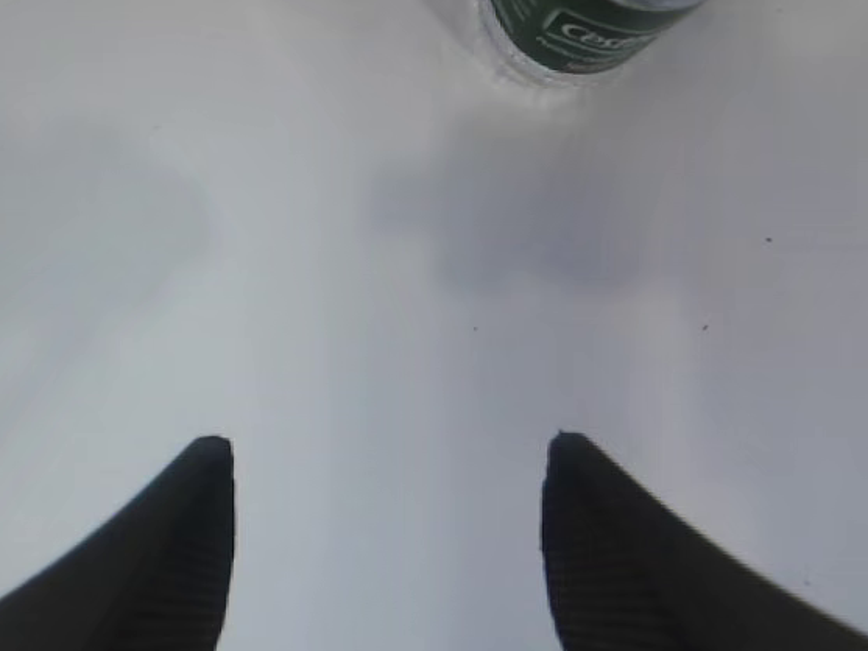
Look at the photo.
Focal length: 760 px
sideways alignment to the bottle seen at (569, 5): Right: 5 cm
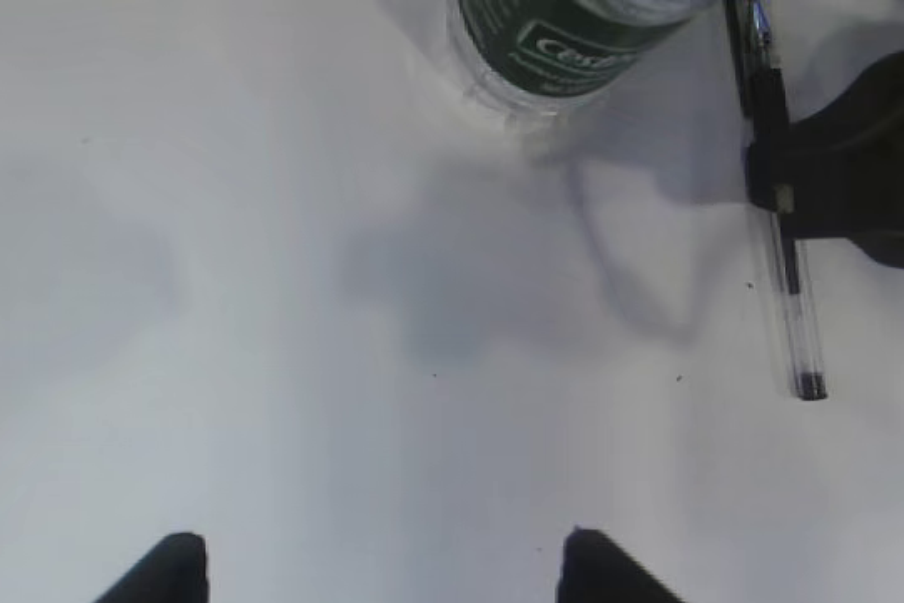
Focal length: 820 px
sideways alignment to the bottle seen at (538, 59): Right: 4 cm
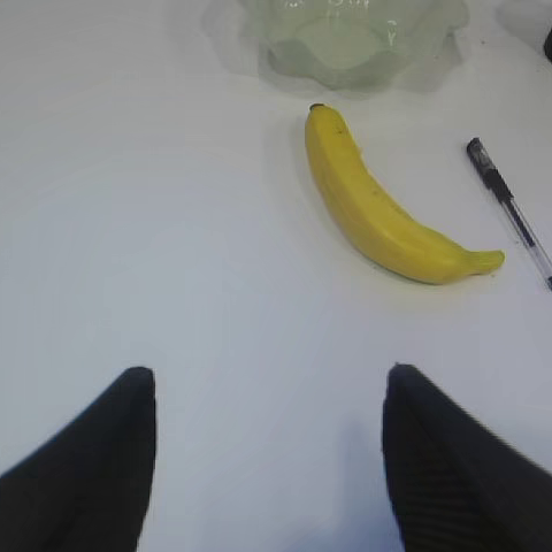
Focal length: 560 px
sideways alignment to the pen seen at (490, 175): Right: 18 cm
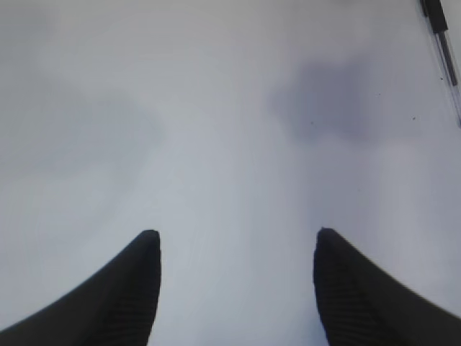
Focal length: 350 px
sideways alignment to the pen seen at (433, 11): Right: 16 cm
